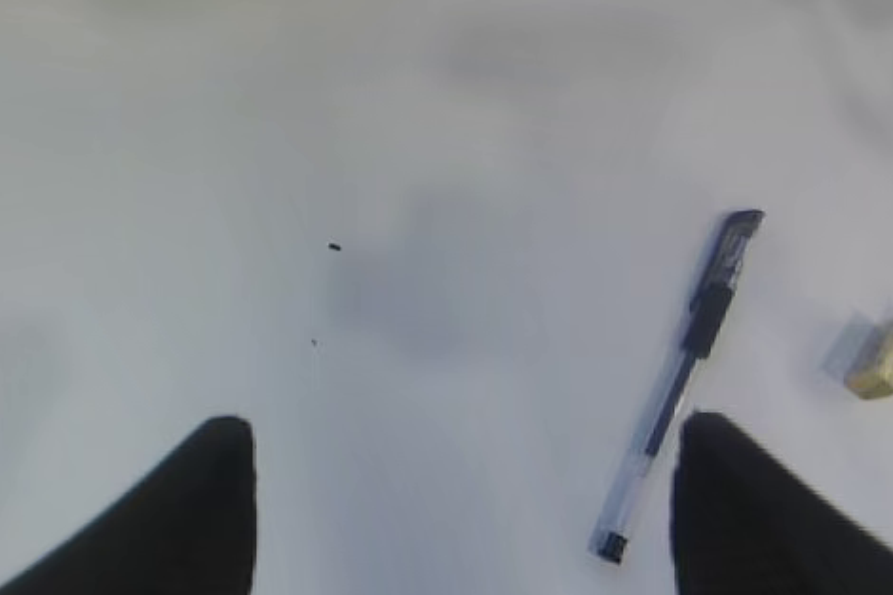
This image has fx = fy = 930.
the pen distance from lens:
13.7 in.
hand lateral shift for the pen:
Right 3.2 in.
